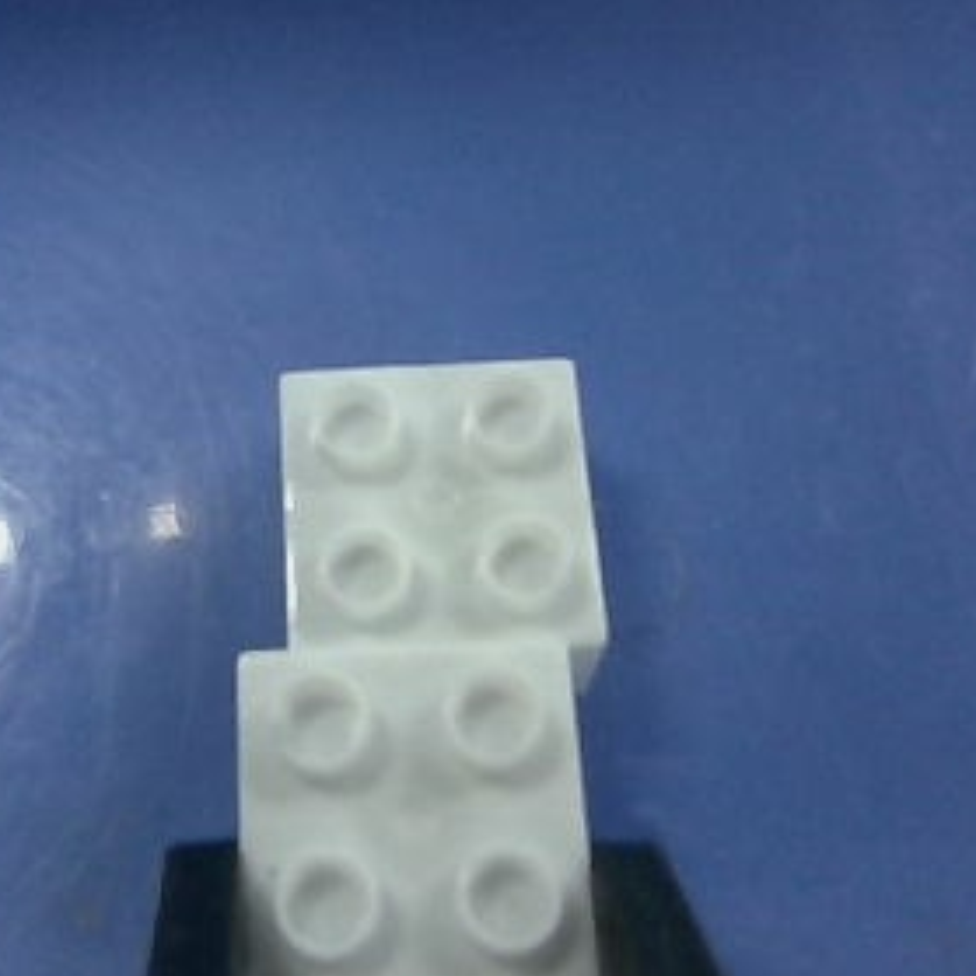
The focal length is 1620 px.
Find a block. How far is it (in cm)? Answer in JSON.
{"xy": [414, 834], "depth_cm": 14.7}
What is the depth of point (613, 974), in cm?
13.0
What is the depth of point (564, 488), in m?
0.168
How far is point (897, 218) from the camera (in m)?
0.204
